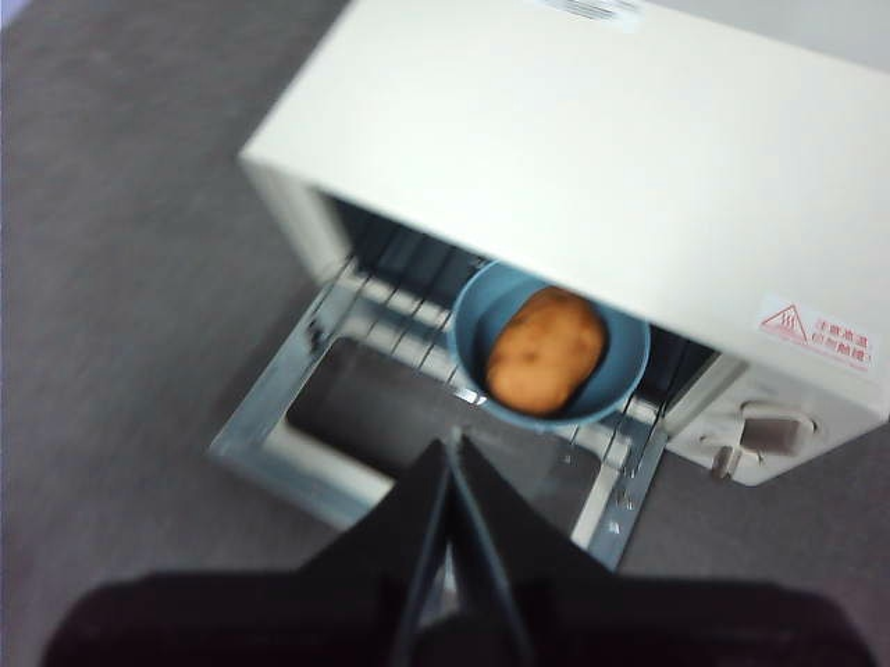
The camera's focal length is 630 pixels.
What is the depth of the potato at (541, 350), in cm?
37.4
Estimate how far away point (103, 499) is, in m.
0.487
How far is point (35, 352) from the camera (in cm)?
54.0
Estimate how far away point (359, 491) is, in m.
0.435
